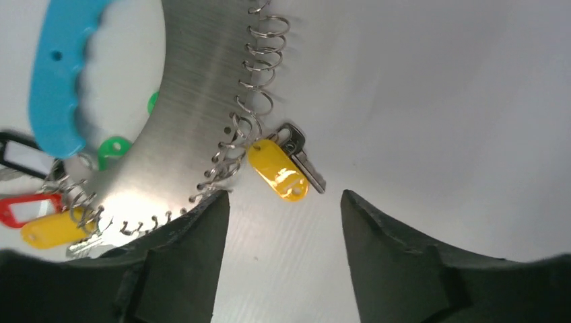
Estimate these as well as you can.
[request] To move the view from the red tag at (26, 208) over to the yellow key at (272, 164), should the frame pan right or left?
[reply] right
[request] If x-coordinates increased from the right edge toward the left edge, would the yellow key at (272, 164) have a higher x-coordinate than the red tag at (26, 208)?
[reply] no
